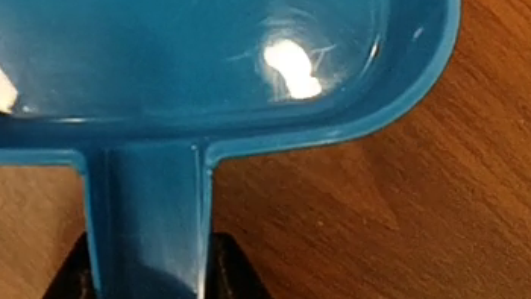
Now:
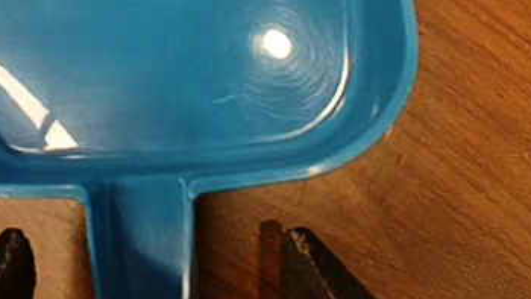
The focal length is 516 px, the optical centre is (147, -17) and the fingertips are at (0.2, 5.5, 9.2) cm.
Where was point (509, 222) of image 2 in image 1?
[500, 188]
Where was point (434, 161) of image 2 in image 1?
[433, 121]
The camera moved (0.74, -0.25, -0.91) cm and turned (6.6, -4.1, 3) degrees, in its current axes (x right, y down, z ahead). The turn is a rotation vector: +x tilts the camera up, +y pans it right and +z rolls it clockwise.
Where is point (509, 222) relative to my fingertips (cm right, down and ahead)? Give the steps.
In image 1: (500, 188)
Lens distortion: noticeable, but triangulation still works here
With the camera's turn undone = (500, 188) rotated by (-6.6, 4.1, -3) degrees = (592, 252)
Disparity in x = 592 - 509 = 83 px
Pixels from centre = 592 - 147 = 445 px
Depth = (focal length · move right - pixels from centre · move ahead) / disparity = (516 · 0.74 - 445 · (-0.91)) / 83 = (381.84 - (-404.95)) / 83 = 786.79 / 83 = 9.5 cm
Right of the camera ≈ 8.8 cm
Down from the camera ≈ 5.8 cm
From the fingertips = (right, down, depth) - fingertips = (8.8, 5.8, 9.5) - (0.2, 5.5, 9.2) = (8.6, 0.3, 0.3) cm
Between the fingers? no
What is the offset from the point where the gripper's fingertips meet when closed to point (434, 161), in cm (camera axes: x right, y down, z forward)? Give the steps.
In image 1: (433, 121)
Lens distortion: noticeable, but triangulation still works here
With the camera's turn undone = (433, 121) rotated by (-6.6, 4.1, -3) degrees = (505, 177)
Disparity in x = 505 - 434 = 71 px
Pixels from centre = 505 - 147 = 358 px
Depth = (focal length · move right - pixels from centre · move ahead) / disparity = (516 · 0.74 - 358 · (-0.91)) / 71 = (381.84 - (-325.78)) / 71 = 707.62 / 71 = 10.0 cm
Right of the camera ≈ 6.5 cm
Down from the camera ≈ 4.0 cm
From the fingertips = (right, down, depth) - fingertips = (6.5, 4.0, 10.0) - (0.2, 5.5, 9.2) = (6.3, -1.5, 0.8) cm
Between the fingers? no
